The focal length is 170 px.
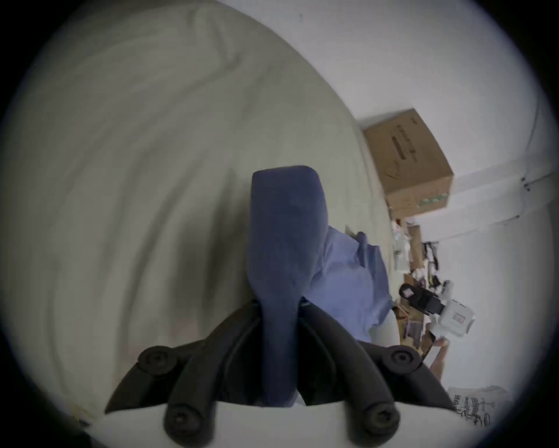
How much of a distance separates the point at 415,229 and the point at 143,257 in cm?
217.5

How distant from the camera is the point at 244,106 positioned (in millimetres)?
174

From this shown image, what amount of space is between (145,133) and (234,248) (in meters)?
0.12

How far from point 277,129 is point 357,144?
611mm

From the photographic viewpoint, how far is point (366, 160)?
27.93 inches

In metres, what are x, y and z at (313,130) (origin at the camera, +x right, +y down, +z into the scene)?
(0.068, -0.193, 0.301)

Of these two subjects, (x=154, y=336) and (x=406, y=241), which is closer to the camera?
(x=154, y=336)

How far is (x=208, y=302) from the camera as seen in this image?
103mm

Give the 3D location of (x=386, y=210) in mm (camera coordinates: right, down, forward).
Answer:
(580, -76, 781)

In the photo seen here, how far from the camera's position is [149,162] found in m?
0.09

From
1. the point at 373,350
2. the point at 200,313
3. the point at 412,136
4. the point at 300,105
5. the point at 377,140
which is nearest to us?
the point at 373,350

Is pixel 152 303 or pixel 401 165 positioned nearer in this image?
pixel 152 303

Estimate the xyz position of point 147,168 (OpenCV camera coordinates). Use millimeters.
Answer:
(-94, -40, 89)

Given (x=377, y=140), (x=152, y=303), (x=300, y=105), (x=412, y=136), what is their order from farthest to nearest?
(x=377, y=140)
(x=412, y=136)
(x=300, y=105)
(x=152, y=303)

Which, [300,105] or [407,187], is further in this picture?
[407,187]

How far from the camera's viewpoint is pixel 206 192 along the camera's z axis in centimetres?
12.2

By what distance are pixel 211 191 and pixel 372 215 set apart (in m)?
0.49

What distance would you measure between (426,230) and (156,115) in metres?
3.10

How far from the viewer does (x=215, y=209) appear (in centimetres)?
12.4

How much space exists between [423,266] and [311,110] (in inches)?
76.84

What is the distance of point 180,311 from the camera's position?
8.8cm

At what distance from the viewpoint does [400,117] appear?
2.747 ft

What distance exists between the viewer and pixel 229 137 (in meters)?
0.15
